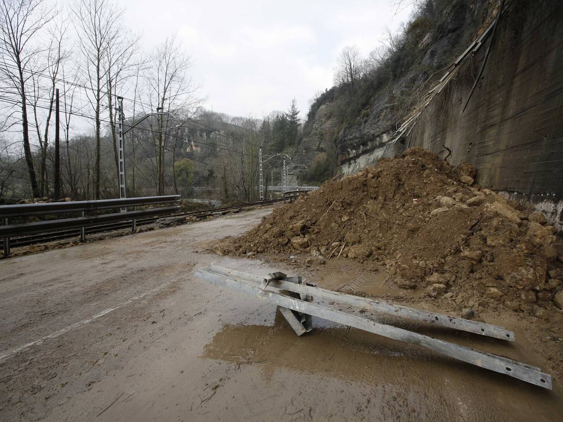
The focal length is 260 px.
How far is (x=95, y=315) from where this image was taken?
3.18 meters

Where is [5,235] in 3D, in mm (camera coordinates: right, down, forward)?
(-5762, 517, 5776)

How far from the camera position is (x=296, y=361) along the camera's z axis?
227 centimetres

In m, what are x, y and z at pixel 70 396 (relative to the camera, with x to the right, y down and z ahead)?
(-1.54, 1.36, 1.99)

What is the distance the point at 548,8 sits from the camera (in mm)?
4343

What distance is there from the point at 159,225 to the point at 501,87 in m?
11.4

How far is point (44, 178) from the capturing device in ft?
56.2

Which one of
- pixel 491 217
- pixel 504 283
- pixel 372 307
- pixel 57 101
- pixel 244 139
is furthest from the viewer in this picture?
pixel 244 139

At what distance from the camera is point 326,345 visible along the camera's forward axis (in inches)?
96.8

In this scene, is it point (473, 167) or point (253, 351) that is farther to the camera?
point (473, 167)

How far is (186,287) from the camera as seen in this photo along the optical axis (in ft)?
13.2

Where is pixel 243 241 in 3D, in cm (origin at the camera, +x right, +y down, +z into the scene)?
(-91, 76, 650)

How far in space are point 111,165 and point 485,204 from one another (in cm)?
3053

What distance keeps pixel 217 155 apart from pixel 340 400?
43.4 metres

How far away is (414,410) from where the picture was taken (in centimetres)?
173

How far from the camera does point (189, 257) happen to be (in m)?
5.70

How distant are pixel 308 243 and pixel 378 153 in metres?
26.3

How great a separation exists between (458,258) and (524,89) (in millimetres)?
3873

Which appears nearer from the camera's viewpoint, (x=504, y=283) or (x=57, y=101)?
(x=504, y=283)

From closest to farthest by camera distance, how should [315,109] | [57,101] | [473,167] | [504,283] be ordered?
[504,283] < [473,167] < [57,101] < [315,109]

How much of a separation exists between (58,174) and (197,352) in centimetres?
1939

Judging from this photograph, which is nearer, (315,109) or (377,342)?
(377,342)

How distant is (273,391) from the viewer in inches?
76.5
